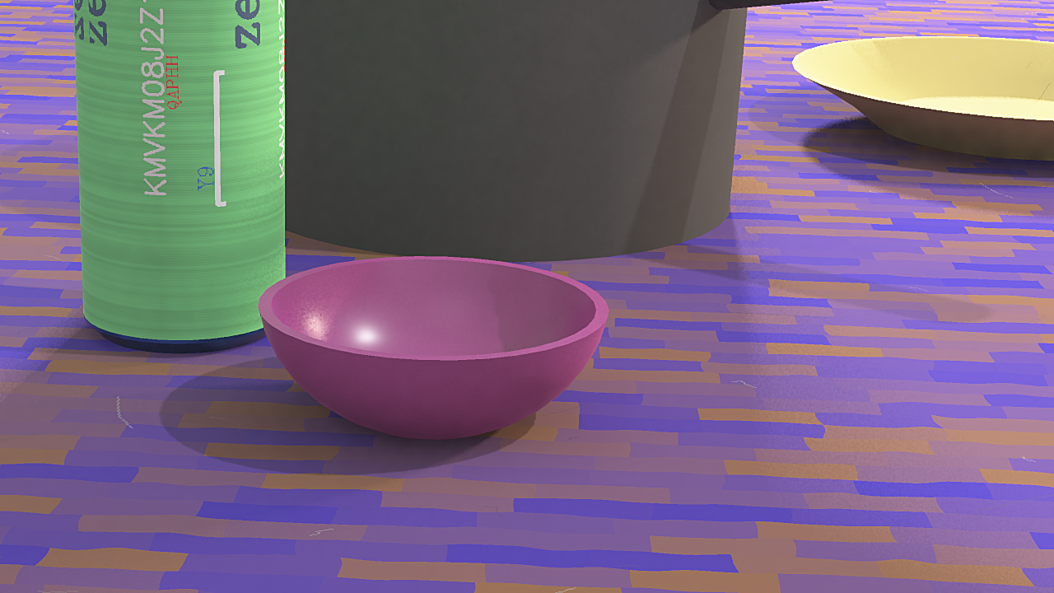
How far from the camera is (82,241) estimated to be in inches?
20.96

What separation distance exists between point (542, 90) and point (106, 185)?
145 mm

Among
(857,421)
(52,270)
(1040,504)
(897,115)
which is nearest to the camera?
(1040,504)

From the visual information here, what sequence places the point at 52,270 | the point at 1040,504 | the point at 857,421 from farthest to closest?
the point at 52,270 → the point at 857,421 → the point at 1040,504

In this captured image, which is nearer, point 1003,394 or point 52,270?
point 1003,394

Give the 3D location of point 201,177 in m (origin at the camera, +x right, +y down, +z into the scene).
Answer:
(-0.081, -0.030, 0.512)

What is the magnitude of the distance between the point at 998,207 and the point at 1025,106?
0.165m

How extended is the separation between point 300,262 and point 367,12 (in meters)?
0.077

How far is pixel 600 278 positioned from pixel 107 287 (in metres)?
0.153

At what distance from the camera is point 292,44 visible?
62.4cm

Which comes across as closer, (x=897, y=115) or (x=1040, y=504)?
(x=1040, y=504)

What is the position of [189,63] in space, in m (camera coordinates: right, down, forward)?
(-0.083, -0.057, 0.503)

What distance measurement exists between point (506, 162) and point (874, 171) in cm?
19.3

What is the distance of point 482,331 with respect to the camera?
517mm

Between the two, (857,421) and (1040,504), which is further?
(857,421)

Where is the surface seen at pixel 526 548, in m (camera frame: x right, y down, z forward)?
(0.000, 0.051, 0.418)

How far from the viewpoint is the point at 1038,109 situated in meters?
0.850

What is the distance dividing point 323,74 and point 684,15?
0.363ft

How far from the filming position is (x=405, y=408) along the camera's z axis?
45.5 cm

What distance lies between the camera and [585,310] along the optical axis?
495 mm

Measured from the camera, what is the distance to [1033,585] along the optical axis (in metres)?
0.408

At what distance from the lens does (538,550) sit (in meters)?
0.417

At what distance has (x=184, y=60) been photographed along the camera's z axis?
503 millimetres
